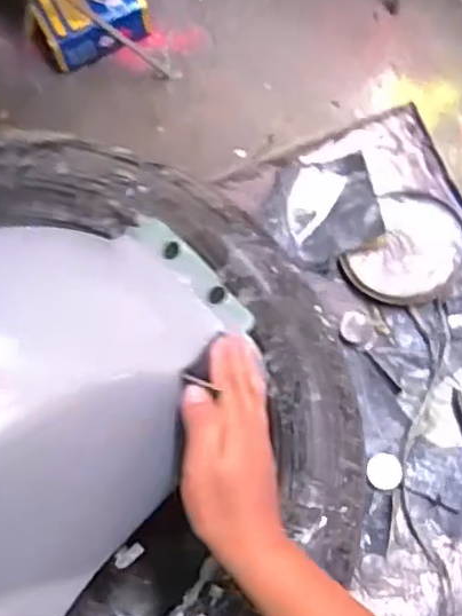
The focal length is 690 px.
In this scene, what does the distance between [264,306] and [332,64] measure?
1.427 meters

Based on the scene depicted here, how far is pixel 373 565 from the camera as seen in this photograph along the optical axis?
0.716 metres

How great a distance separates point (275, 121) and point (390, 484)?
48.18 inches

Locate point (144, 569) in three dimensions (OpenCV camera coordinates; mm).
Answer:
(-99, 297, 746)

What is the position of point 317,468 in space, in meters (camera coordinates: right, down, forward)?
(0.073, 0.137, 0.564)

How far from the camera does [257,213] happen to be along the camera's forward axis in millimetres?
910

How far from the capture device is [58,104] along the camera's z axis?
1.864 m

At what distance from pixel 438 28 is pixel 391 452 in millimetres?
1450

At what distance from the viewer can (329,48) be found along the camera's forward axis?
6.287 ft

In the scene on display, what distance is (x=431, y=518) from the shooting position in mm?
726

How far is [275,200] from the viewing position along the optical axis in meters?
0.917

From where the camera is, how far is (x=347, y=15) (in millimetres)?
1942

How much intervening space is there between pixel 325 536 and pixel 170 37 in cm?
164.1

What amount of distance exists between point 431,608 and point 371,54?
1.565m

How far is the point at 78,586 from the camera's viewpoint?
521 mm

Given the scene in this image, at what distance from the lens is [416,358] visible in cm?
81.5

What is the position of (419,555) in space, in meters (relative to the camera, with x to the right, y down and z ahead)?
(0.210, 0.274, 0.713)

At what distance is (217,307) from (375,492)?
315 millimetres
